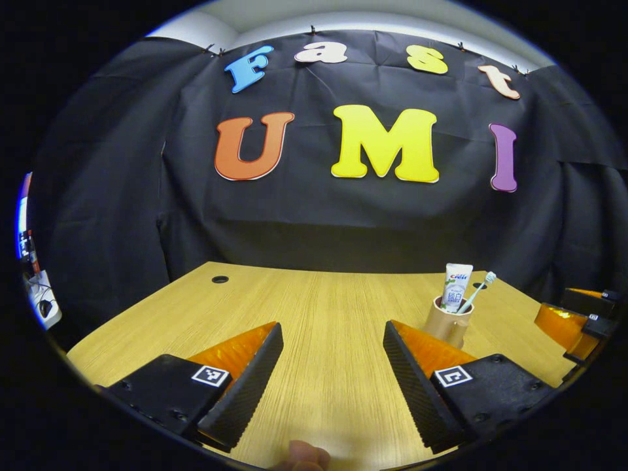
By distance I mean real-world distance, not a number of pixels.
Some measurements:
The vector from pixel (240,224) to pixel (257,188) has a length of 122 mm.
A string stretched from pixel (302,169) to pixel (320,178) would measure 54 mm.
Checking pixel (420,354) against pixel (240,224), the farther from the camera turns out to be pixel (240,224).
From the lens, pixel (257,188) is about 522 mm away.
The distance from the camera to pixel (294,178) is 511 mm.
